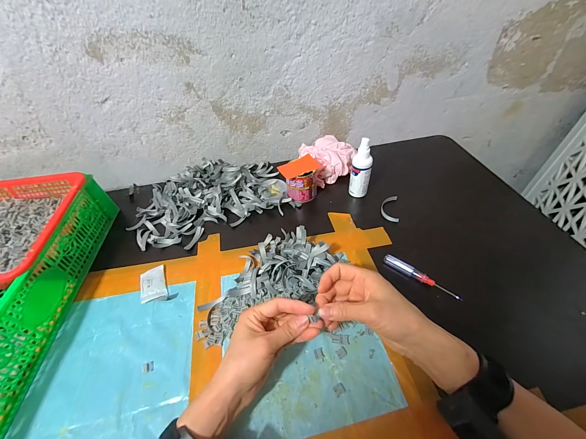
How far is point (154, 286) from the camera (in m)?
0.424
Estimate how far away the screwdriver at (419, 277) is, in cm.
40.6
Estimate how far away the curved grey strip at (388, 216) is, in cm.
51.5
